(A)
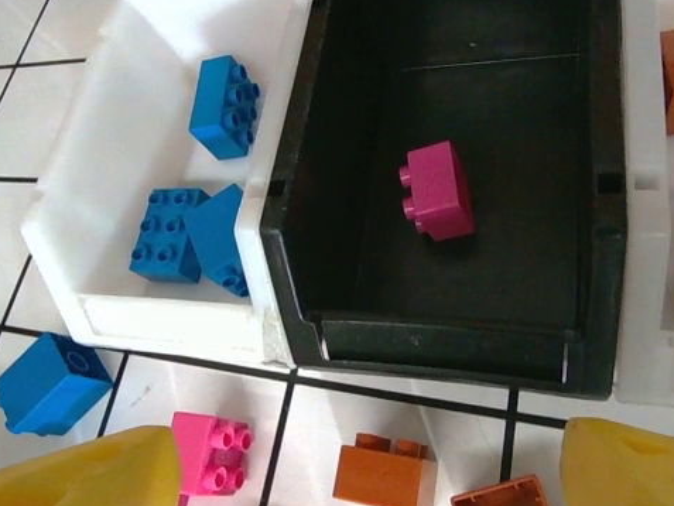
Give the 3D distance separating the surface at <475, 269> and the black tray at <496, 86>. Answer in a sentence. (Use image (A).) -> The real-world distance between the surface at <475, 269> and the black tray at <496, 86> is approximately 9.7 centimeters.
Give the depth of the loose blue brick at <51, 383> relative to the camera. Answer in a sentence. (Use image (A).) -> Seen from the camera, the loose blue brick at <51, 383> lies at a depth of 27.2 centimeters.
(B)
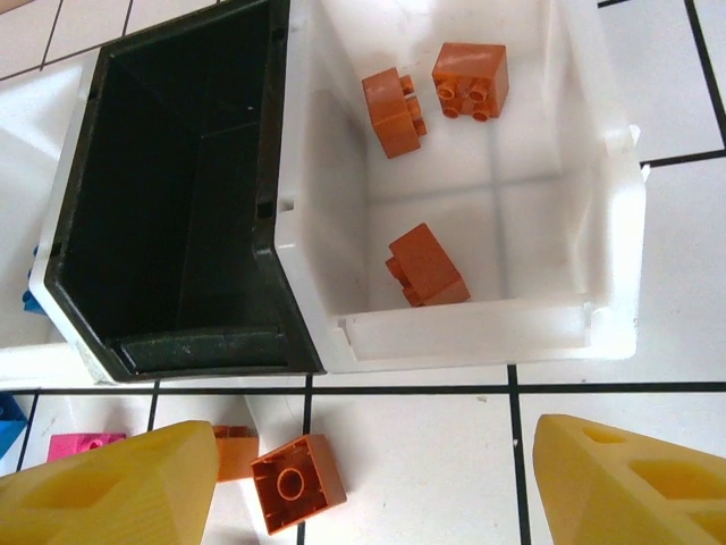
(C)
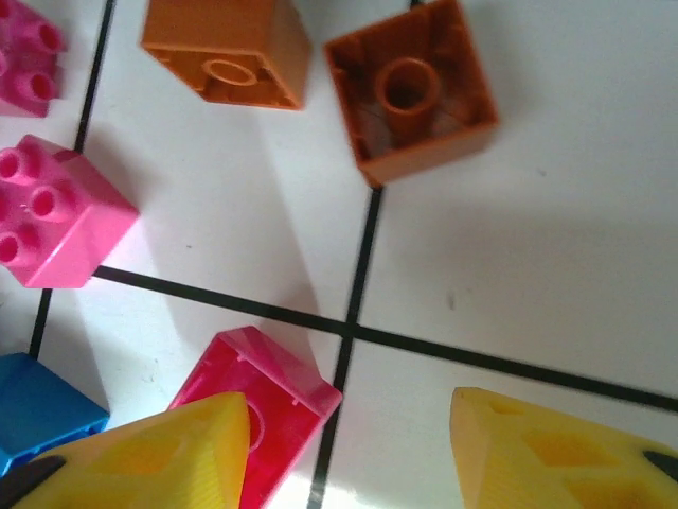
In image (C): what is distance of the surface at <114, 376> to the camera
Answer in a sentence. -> Relative to the camera, the surface at <114, 376> sits at a depth of 12.8 centimeters.
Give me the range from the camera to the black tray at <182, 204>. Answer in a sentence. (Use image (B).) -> The black tray at <182, 204> lies at roughly 27.3 centimeters from the camera.
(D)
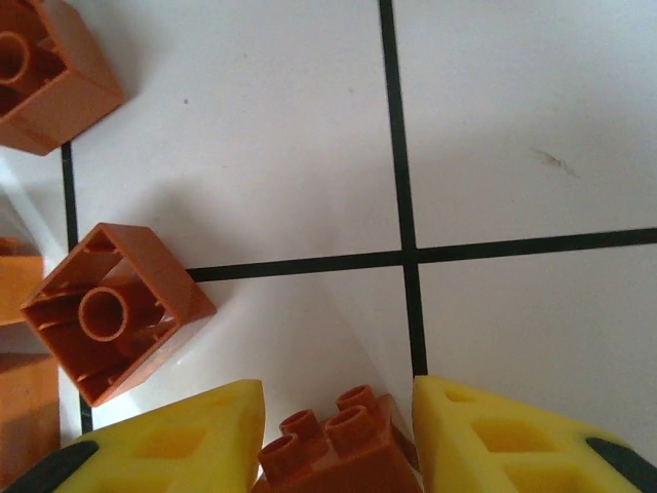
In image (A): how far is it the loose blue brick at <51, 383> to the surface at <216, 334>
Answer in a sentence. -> From the loose blue brick at <51, 383> to the surface at <216, 334> it is 9.6 centimeters.
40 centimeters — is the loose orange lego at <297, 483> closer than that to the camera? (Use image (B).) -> Yes.
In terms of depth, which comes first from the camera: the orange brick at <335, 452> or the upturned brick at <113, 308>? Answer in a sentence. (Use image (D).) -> In the depth comparison of the orange brick at <335, 452> and the upturned brick at <113, 308>, the closer one is the orange brick.
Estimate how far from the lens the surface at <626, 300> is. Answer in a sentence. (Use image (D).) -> The surface at <626, 300> lies at roughly 9.6 centimeters from the camera.
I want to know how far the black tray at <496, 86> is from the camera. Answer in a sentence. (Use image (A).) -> The camera is separated from the black tray at <496, 86> by 27.6 centimeters.
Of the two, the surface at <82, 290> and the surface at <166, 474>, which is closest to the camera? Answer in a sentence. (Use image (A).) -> Of the surface at <82, 290> and the surface at <166, 474>, the one in front from the camera's view is the surface at <166, 474>.
